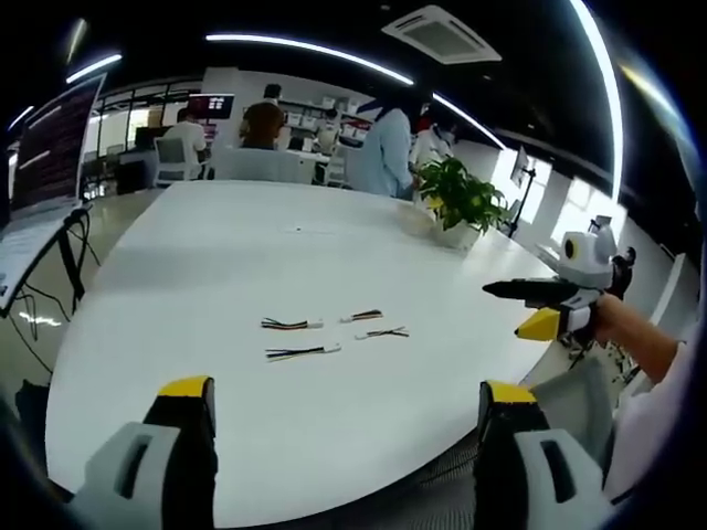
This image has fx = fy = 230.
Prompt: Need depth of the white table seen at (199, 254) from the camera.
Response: about 0.399 metres

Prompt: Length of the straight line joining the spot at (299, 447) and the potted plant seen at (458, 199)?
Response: about 0.824 metres

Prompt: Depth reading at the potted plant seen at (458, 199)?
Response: about 0.735 metres

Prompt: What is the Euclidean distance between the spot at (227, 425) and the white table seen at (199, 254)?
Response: about 0.347 metres

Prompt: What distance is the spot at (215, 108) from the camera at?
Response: about 2.282 metres

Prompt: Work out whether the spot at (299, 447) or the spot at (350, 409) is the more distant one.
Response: the spot at (350, 409)

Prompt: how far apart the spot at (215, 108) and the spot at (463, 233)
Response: about 3.546 metres

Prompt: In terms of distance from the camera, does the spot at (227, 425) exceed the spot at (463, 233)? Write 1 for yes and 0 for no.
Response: 0

